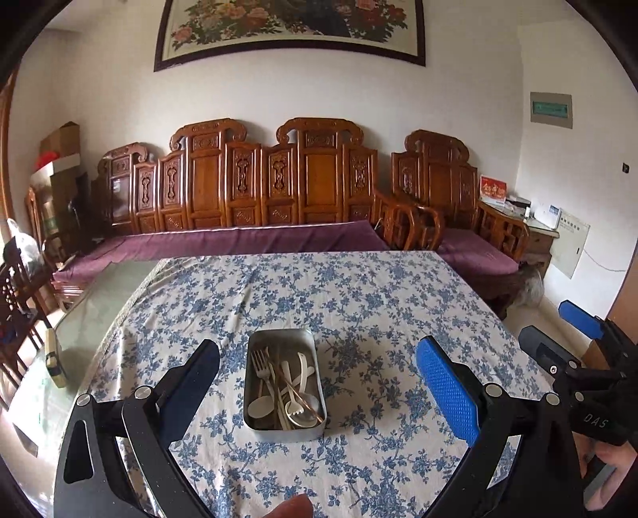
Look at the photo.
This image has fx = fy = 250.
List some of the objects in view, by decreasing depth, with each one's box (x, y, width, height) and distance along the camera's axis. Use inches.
- wooden sofa: [53, 118, 387, 184]; 52.3 in
- wooden sofa: [392, 130, 139, 188]; 48.6 in
- metal fork: [251, 351, 39, 79]; 16.9 in
- metal spoon: [285, 392, 35, 36]; 12.7 in
- blue floral tablecloth: [90, 252, 459, 266]; 11.7 in

